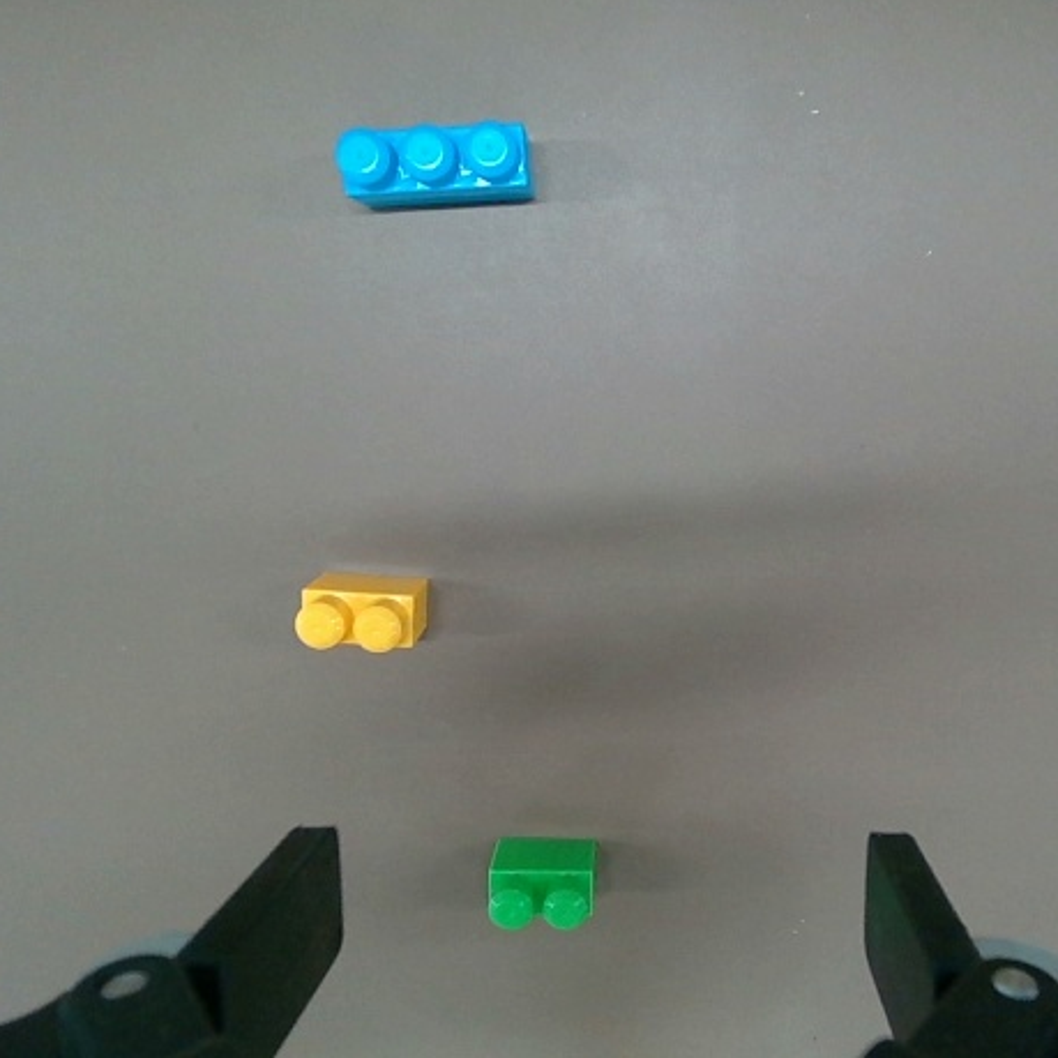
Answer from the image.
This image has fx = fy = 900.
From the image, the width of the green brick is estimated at 4.3 cm.
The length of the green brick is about 6.2 cm.
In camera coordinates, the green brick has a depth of 53.6 cm.
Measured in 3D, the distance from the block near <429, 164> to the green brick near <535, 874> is 40.5 cm.
